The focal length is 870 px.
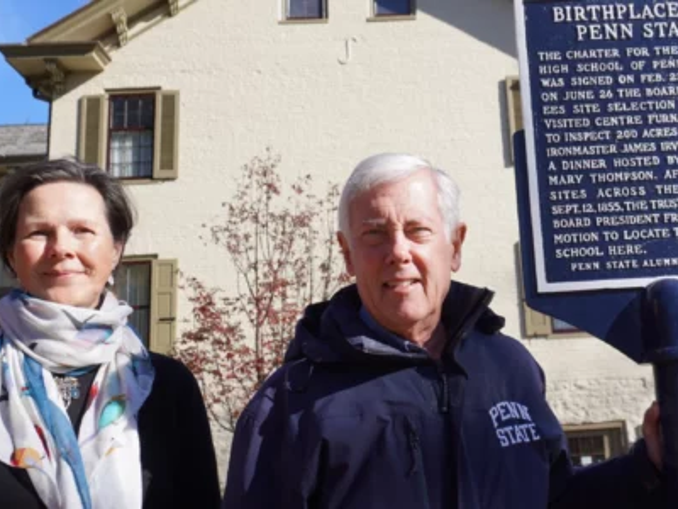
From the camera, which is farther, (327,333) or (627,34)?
(627,34)

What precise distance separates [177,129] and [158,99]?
590mm

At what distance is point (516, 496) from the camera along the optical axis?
7.19ft

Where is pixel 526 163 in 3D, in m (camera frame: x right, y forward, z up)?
(0.75, 3.43, 0.36)

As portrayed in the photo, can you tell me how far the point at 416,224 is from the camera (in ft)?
7.54

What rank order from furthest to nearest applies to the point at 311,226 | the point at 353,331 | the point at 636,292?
the point at 311,226, the point at 636,292, the point at 353,331

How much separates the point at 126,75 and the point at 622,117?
11861 mm

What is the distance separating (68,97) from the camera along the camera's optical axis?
46.4 feet

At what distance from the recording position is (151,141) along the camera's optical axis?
13981 millimetres

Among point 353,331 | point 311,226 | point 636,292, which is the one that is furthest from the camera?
point 311,226

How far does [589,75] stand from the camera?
3464mm

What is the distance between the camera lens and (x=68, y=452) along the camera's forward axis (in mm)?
2461

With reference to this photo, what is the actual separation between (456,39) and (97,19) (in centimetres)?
553

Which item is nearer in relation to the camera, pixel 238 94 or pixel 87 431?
pixel 87 431

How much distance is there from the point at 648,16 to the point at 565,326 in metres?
9.90

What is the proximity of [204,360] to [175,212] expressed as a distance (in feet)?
11.0

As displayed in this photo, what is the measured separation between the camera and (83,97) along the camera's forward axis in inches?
554

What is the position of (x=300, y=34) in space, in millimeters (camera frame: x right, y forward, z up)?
(-593, 14117, 3501)

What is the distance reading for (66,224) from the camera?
8.50ft

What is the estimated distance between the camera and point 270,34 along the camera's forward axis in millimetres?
14143

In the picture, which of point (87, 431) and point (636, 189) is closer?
point (87, 431)

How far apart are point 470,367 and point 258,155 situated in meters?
11.6

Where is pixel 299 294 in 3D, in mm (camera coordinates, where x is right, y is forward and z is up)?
(-523, 11913, -537)
